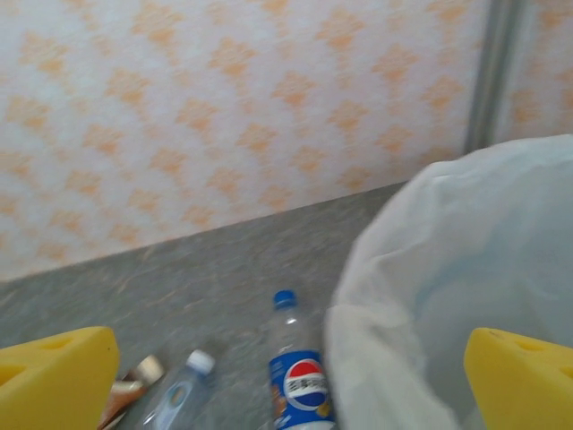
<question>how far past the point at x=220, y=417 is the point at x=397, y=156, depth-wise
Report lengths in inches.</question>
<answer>Roughly 6.6 in</answer>
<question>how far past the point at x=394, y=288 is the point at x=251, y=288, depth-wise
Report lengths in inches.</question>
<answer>Roughly 13.5 in</answer>
